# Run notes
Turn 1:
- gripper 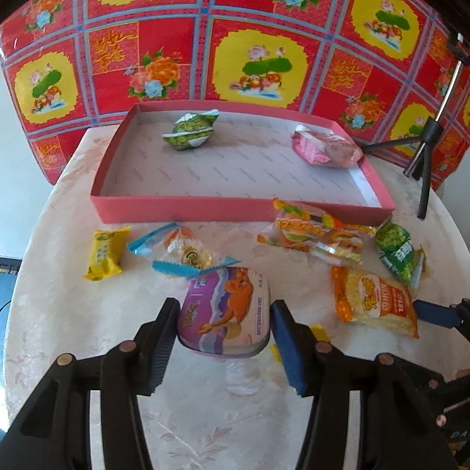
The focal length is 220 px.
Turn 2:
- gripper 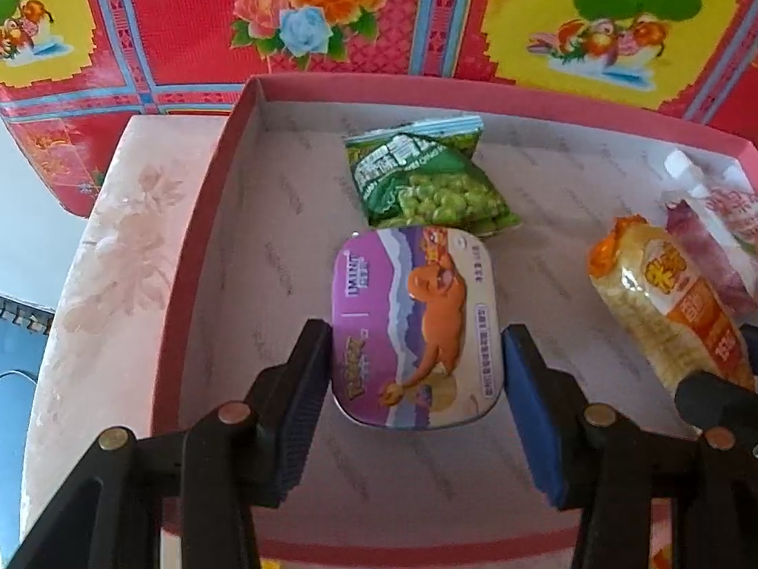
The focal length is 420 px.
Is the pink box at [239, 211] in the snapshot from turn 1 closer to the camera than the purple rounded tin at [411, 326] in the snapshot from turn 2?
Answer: No.
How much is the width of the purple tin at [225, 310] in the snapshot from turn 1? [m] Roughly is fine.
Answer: 0.05 m.
